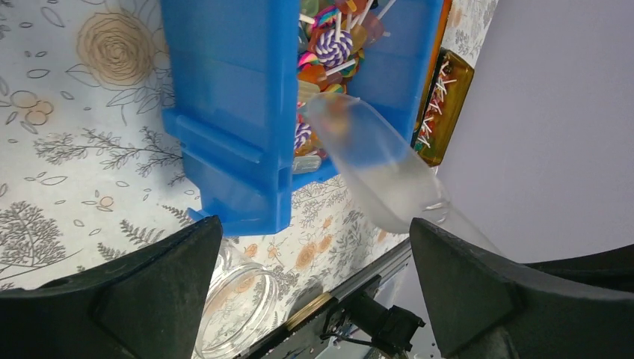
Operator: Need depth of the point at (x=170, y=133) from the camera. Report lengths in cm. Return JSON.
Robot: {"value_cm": 20.5}
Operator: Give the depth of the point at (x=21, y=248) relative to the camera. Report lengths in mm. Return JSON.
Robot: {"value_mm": 178}
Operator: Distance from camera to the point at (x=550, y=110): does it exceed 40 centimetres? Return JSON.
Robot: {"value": true}
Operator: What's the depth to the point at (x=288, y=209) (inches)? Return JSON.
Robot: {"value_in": 6.5}
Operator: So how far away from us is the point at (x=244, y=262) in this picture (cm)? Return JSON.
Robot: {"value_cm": 33.8}
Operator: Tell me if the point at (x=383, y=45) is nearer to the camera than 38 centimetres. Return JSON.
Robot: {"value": true}
